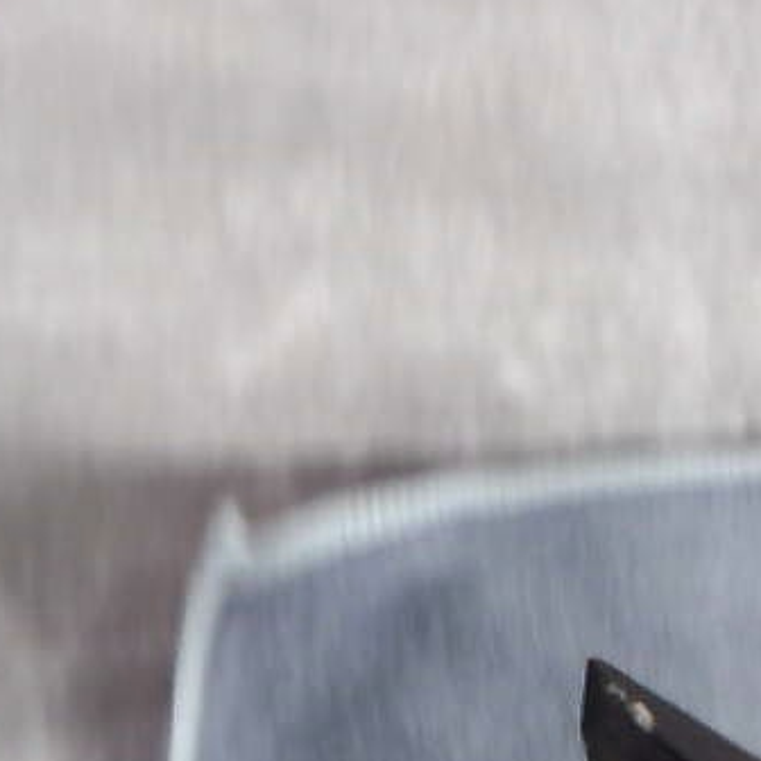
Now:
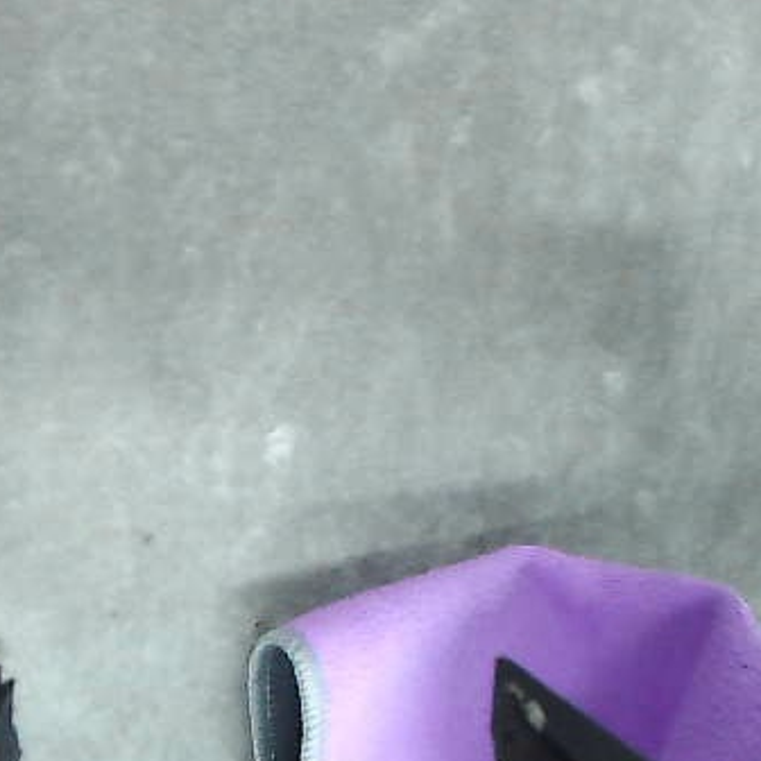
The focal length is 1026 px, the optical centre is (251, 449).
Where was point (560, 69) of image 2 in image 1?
[472, 357]
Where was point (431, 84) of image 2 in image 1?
[303, 399]
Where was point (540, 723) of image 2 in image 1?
on the gripper
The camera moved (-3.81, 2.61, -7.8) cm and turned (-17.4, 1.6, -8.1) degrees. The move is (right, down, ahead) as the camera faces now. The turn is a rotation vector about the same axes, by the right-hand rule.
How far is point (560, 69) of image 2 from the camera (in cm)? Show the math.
In image 1: (472, 357)
Lens distortion: small
Corrected for the turn = (472, 357) rotated by (17.4, -1.6, 8.1) degrees = (492, 60)
Parallax in x = 492 - 560 = -68 px
Pixels from centre = 492 - 251 = 241 px
Depth = (focal length × move right - pixels from centre × move ahead) / parallax = (1026 × (-3.81) - 241 × (-7.8)) / (-68) = (-3909.06 - (-1879.8)) / (-68) = -2029.26 / (-68) = 29.8 cm
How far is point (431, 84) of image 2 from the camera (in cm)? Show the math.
In image 1: (303, 399)
Lens distortion: small
Corrected for the turn = (303, 399) rotated by (17.4, -1.6, 8.1) degrees = (307, 80)
Parallax in x = 307 - 431 = -124 px
Pixels from centre = 307 - 251 = 56 px
Depth = (focal length × move right - pixels from centre × move ahead) / parallax = (1026 × (-3.81) - 56 × (-7.8)) / (-124) = (-3909.06 - (-436.8)) / (-124) = -3472.26 / (-124) = 28.0 cm
